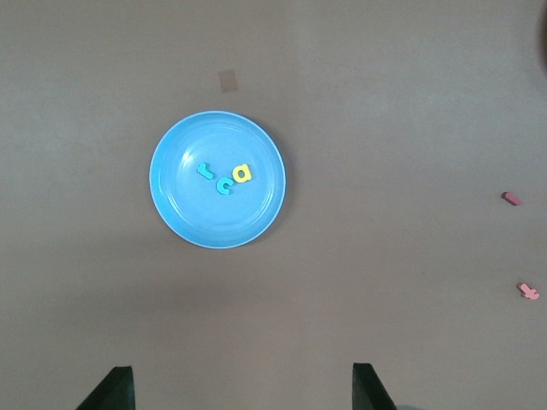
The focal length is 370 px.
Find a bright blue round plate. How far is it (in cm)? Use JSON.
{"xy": [218, 169], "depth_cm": 55.0}
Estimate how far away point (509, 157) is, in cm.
53.0
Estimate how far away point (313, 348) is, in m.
0.603
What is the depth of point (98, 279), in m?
0.599
